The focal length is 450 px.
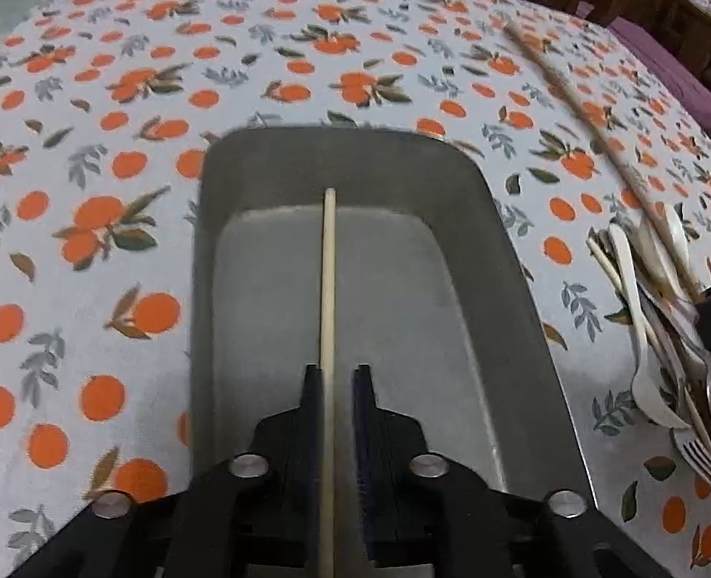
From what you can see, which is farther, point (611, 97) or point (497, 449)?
point (611, 97)

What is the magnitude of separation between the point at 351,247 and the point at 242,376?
8.5 centimetres

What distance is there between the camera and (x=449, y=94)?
0.33 m

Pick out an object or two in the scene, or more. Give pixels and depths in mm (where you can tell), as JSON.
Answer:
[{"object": "grey tray", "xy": [521, 312], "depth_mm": 168}, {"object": "fork", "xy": [703, 454]}]

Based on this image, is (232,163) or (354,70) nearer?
(232,163)

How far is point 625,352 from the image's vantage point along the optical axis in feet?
0.73

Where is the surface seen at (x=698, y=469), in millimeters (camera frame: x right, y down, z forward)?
(201, 108, 189)

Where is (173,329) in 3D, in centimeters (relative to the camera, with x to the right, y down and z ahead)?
(-7.9, 1.8, 18.3)

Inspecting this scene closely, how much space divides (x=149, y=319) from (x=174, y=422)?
0.05 metres

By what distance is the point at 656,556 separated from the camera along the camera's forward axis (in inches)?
6.29

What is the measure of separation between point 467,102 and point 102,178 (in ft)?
0.89

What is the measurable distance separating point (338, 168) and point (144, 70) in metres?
0.20

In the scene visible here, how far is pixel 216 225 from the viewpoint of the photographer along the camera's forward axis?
0.20 m

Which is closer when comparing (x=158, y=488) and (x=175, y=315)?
(x=158, y=488)

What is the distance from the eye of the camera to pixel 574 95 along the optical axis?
1.259 ft

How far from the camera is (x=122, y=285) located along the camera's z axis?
188mm

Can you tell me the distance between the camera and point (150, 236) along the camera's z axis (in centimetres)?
20.5

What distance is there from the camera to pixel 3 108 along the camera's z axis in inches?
9.27
